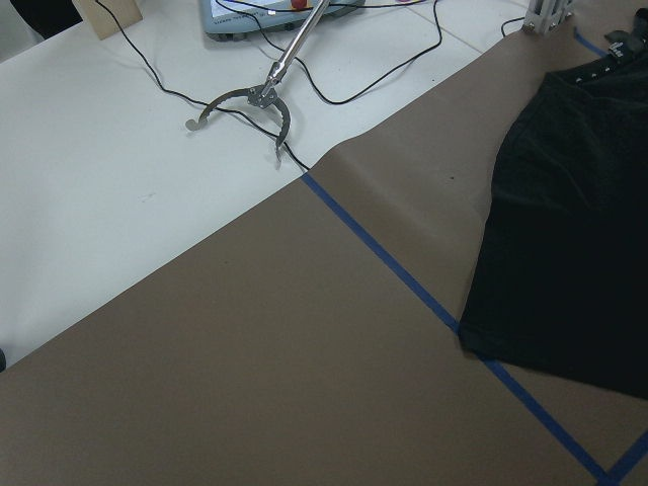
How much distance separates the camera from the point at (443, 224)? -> around 488mm
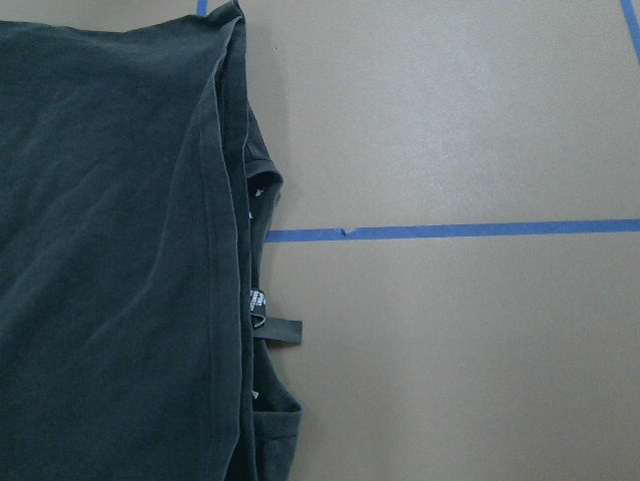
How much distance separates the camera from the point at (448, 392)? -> around 317mm
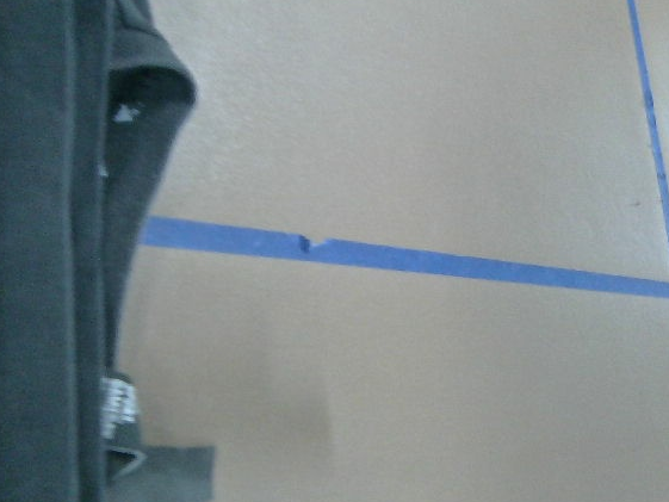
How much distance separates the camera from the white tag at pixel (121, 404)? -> around 159mm
